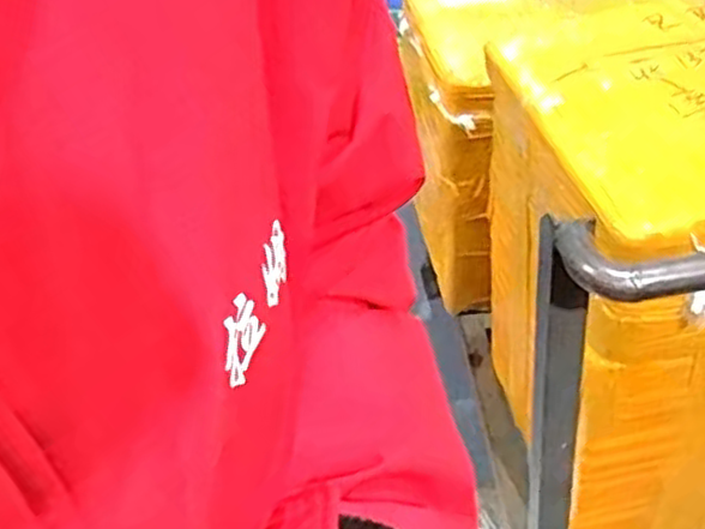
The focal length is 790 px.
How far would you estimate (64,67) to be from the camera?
167mm

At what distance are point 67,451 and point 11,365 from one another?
0.070 ft

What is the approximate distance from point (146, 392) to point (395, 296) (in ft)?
0.76

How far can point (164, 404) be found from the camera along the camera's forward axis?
0.19 meters

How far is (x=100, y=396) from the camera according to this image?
0.17 meters

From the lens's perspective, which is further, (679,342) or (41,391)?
(679,342)

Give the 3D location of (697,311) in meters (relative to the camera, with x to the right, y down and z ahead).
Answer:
(0.344, 0.048, 0.743)

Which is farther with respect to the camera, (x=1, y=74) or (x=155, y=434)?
(x=155, y=434)

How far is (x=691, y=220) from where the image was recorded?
72.2 cm

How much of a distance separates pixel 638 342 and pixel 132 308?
71.3 centimetres

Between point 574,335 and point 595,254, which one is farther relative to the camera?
point 574,335

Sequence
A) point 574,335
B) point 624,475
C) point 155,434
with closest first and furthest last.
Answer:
point 155,434, point 574,335, point 624,475

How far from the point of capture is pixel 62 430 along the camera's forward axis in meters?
0.16

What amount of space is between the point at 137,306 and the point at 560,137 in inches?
28.62

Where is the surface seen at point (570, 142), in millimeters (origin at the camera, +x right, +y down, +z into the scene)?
(237, -133, 826)

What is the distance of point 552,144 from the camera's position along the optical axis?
2.768ft

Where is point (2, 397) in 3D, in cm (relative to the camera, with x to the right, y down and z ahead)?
(-5.9, 2.3, 15.0)

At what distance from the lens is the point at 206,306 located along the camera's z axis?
0.20m

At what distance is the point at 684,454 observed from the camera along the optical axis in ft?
3.04

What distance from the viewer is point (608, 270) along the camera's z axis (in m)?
0.60

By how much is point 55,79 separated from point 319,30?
99 millimetres

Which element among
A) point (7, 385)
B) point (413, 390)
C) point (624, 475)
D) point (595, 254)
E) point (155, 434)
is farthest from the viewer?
point (624, 475)
